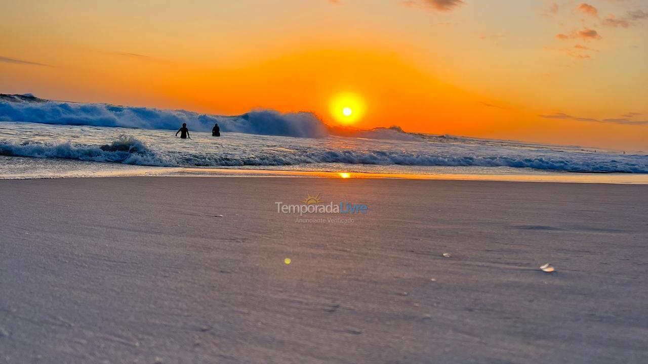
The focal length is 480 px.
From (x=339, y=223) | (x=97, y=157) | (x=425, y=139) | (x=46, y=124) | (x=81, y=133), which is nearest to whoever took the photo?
(x=339, y=223)

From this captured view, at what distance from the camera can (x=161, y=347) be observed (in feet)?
4.06

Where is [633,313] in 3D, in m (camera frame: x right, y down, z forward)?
(1.01, 0.43, 1.55)

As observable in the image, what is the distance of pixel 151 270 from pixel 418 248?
134 cm

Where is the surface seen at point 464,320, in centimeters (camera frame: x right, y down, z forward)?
(43, 42, 145)

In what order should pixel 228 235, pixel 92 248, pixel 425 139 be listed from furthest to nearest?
pixel 425 139 > pixel 228 235 > pixel 92 248

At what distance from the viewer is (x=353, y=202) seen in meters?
4.61

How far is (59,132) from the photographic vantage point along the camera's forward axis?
18422 millimetres

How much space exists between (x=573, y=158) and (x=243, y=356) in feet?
66.0

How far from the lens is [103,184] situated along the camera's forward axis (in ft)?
19.0

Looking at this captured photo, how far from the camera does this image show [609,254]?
2.50 meters

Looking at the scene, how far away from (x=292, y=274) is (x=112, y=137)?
17.2 meters

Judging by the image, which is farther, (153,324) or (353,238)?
(353,238)

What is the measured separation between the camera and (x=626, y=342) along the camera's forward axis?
4.35 feet

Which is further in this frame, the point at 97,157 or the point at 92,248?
the point at 97,157

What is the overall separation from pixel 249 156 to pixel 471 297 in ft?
38.8

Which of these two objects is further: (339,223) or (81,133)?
(81,133)

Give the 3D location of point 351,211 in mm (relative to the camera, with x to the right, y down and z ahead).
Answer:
(227, 244, 4012)

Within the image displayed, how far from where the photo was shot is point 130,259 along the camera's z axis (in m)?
2.16

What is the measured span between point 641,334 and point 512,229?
1.87 m

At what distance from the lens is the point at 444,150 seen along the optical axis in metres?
20.4

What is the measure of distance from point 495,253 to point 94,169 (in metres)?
8.28

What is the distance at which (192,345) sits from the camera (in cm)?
125
